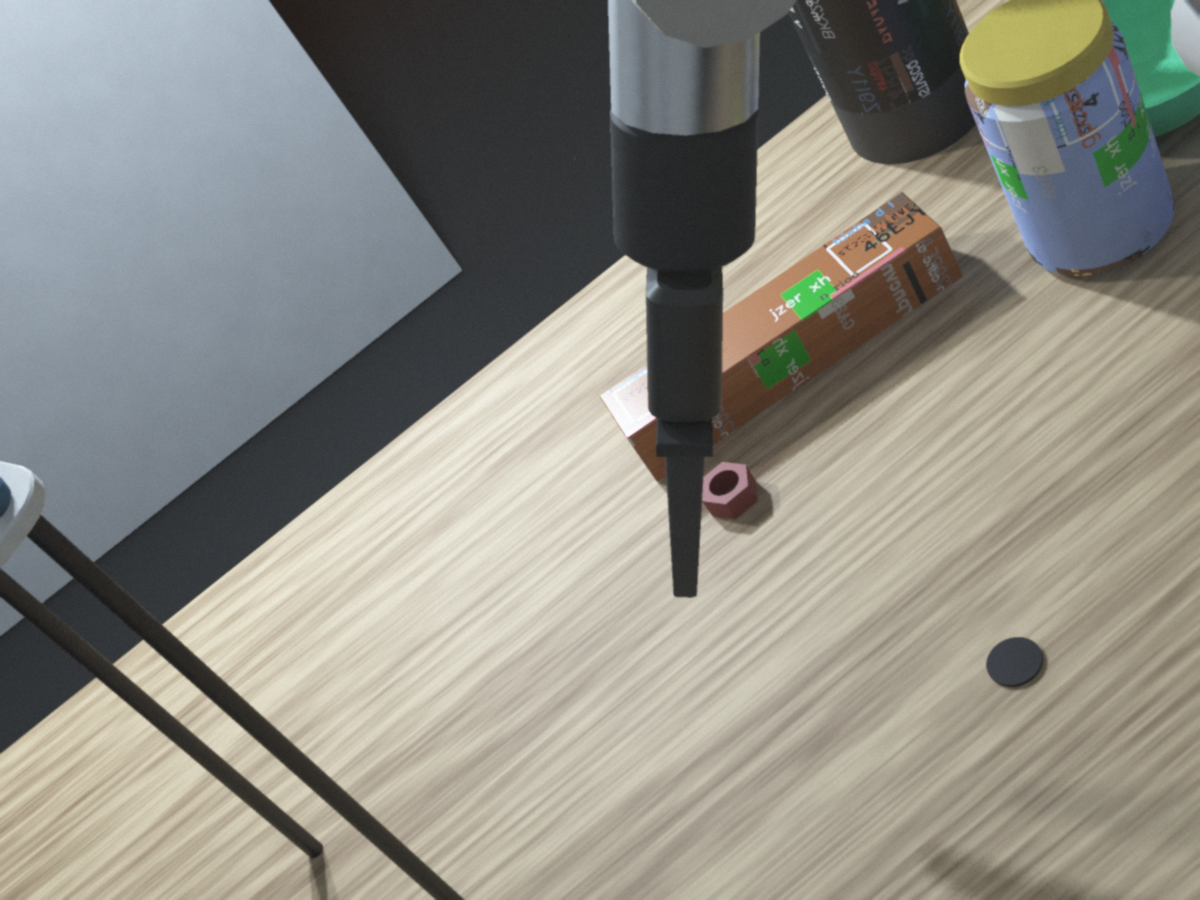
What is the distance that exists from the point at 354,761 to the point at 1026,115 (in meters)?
0.468

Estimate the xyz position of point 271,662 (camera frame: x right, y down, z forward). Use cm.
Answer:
(-18.7, 12.1, 97.1)

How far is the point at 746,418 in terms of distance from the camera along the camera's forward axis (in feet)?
3.006

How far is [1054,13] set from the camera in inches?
31.74

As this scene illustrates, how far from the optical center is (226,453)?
2.207 m

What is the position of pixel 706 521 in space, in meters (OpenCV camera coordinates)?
(0.055, 0.037, 0.885)

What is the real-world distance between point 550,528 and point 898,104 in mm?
311

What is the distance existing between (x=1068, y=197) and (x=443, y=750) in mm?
415

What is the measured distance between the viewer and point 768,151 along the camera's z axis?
1.066m

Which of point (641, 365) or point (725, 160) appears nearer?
point (725, 160)

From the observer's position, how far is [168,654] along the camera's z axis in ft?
2.121

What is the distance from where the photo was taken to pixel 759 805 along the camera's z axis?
2.488ft

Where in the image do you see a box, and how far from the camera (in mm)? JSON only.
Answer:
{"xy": [808, 319], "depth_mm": 893}

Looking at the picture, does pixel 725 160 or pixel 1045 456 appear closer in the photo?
pixel 725 160

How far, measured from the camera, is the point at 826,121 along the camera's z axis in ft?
3.472

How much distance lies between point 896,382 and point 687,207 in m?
0.316

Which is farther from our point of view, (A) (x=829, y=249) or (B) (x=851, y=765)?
(A) (x=829, y=249)

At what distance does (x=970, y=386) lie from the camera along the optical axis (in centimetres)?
86.1

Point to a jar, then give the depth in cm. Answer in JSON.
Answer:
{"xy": [1067, 133], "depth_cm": 79.9}
